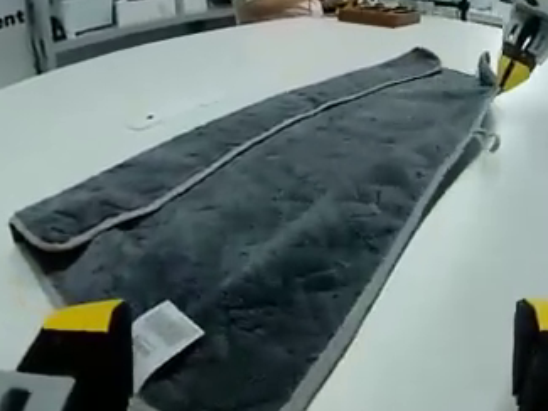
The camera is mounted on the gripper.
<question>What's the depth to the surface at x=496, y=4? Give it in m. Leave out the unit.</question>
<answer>2.956</answer>
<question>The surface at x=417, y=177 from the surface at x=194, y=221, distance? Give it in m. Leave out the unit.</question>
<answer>0.192</answer>
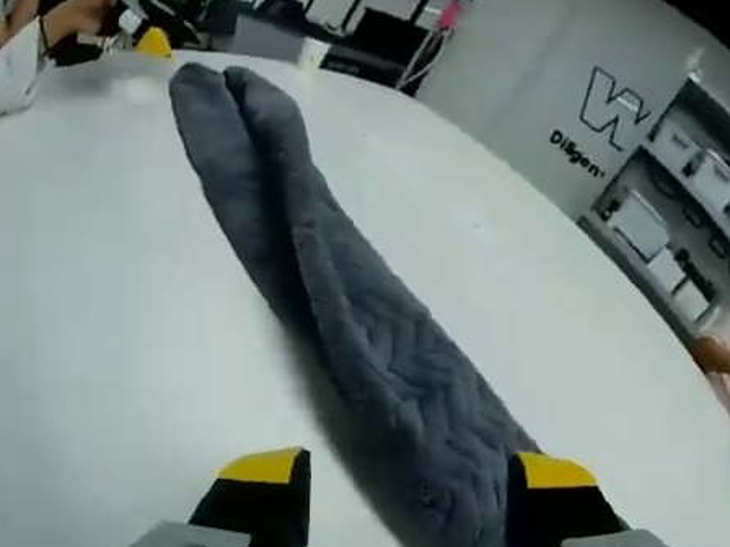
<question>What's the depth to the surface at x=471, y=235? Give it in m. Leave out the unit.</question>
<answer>0.414</answer>
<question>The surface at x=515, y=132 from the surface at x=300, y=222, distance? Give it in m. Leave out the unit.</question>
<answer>2.693</answer>
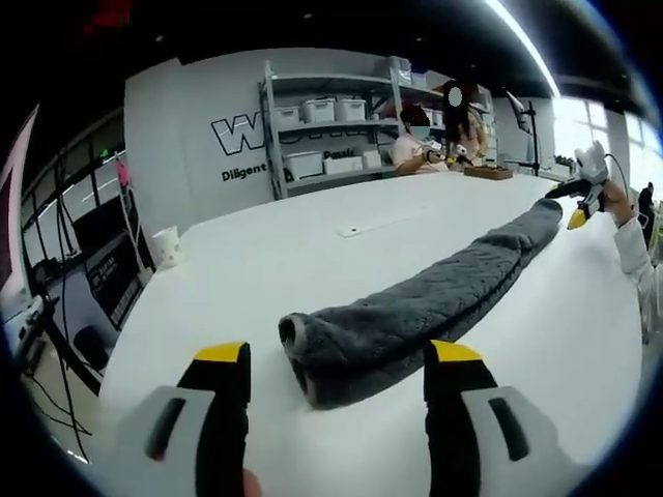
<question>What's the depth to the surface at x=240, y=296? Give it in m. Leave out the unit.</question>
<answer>0.295</answer>
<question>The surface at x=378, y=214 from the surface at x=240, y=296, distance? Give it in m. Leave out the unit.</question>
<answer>0.399</answer>
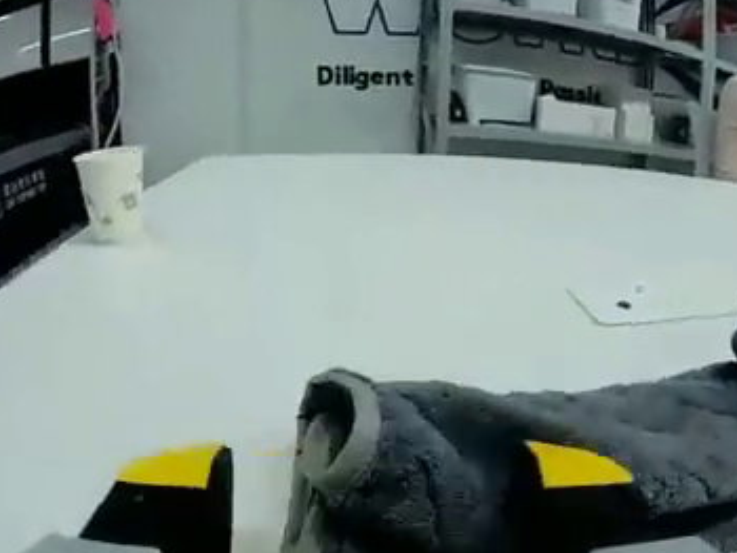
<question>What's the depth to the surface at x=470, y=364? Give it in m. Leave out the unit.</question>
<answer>0.230</answer>
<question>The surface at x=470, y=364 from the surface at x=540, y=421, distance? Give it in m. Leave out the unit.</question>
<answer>0.101</answer>
